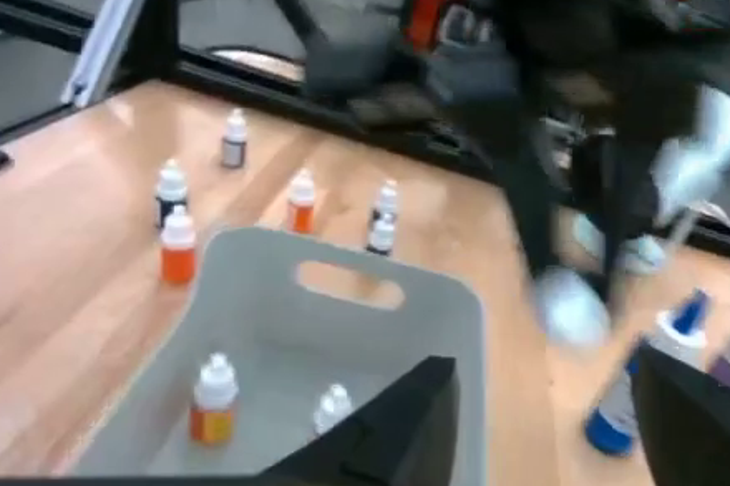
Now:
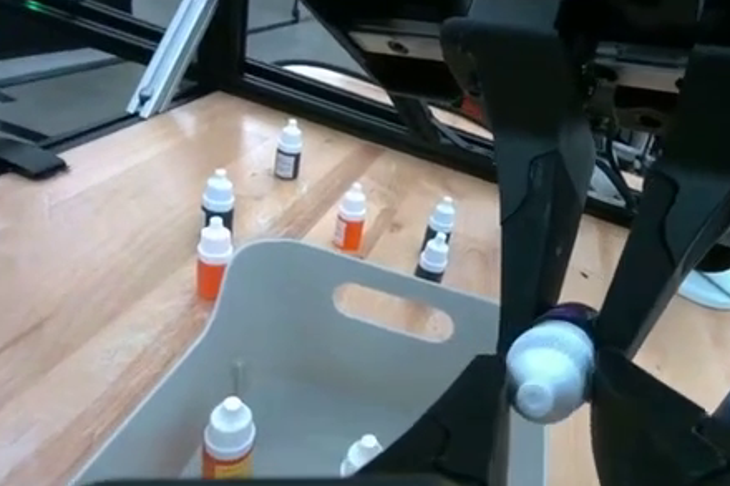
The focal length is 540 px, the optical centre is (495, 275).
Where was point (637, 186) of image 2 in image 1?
[566, 164]
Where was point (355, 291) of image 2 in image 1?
[315, 268]
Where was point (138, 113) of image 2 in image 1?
[73, 103]
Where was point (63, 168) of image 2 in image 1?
[7, 161]
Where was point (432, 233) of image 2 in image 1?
[378, 214]
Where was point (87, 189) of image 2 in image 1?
[35, 183]
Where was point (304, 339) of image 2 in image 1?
[271, 313]
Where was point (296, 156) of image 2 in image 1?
[241, 145]
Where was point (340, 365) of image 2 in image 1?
[305, 335]
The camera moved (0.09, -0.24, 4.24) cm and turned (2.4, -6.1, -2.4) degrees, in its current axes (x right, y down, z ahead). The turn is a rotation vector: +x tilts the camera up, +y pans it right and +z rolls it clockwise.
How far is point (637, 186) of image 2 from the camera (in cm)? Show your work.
Match in image 1: (566, 164)
Lens distortion: small
Corrected for the turn = (566, 164) rotated by (-2.4, 6.1, 2.4) degrees = (629, 190)
Disparity in x = 629 - 637 = -8 px, too small to triangulate
Depth ~ 57.1 cm
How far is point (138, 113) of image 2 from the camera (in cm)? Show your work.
Match in image 1: (73, 103)
Lens distortion: small
Corrected for the turn = (73, 103) rotated by (-2.4, 6.1, 2.4) degrees = (169, 124)
Disparity in x = 169 - 138 = 31 px
Pixels from centre = 169 - 495 = -326 px
Depth = (focal length * move right - pixels from centre * move ahead) / disparity = (540 * 0.09 - (-326) * 4.24) / 31 = (48.6 - (-1382.24)) / 31 = 1430.84 / 31 = 46.2 cm
